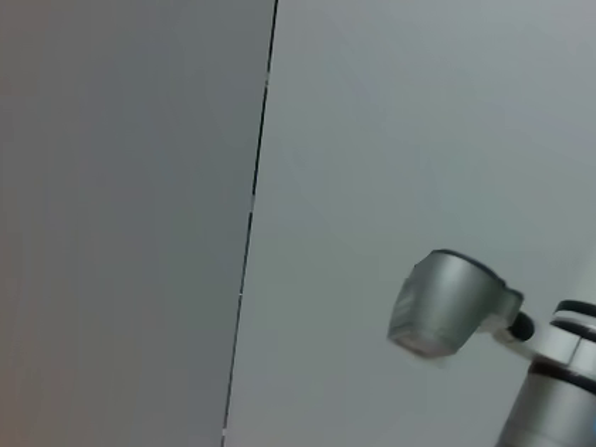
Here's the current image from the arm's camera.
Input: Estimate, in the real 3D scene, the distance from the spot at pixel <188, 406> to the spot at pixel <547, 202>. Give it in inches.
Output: 15.2 in.
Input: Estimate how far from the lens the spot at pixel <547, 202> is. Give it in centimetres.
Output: 80.8 cm.
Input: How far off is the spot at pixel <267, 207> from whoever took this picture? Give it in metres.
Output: 0.916 m.
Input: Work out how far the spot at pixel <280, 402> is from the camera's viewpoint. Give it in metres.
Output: 0.862 m.
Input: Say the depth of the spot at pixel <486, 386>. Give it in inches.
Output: 31.2 in.
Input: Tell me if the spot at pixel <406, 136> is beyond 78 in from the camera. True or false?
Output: False.
